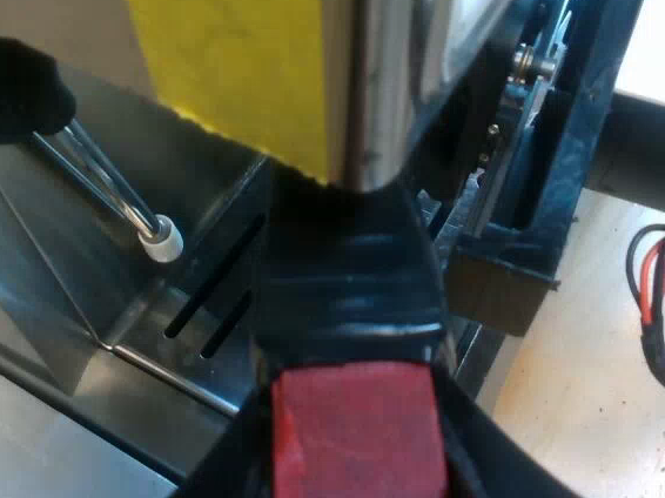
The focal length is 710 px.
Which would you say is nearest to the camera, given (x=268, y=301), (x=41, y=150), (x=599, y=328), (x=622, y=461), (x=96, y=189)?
(x=268, y=301)

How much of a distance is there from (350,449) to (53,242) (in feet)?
0.53

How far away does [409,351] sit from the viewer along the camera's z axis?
0.09m

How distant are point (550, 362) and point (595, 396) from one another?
0.075 feet

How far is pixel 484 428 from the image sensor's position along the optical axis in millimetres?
91

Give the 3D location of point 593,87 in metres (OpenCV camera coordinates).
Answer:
(0.055, -0.034, 0.152)

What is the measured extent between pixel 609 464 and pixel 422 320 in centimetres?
24.1

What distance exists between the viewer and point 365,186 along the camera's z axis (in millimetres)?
87

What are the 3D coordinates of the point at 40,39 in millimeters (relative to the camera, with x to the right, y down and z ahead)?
(-36, -26, 90)

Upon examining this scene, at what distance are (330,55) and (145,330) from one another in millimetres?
209

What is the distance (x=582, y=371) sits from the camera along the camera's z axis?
317 millimetres

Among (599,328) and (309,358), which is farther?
(599,328)

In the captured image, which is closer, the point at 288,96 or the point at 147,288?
the point at 288,96

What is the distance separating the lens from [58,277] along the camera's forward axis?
22.6 cm

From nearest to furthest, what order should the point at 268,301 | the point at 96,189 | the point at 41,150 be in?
1. the point at 268,301
2. the point at 41,150
3. the point at 96,189

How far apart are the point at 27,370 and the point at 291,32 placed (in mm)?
226

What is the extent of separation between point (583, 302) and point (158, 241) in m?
0.20

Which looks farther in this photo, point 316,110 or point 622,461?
point 622,461

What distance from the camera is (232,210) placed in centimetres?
29.3

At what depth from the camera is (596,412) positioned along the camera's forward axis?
0.31m

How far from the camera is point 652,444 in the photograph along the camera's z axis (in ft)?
0.98

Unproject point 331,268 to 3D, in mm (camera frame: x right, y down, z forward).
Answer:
(0, 3, 93)

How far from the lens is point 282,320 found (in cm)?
8.9
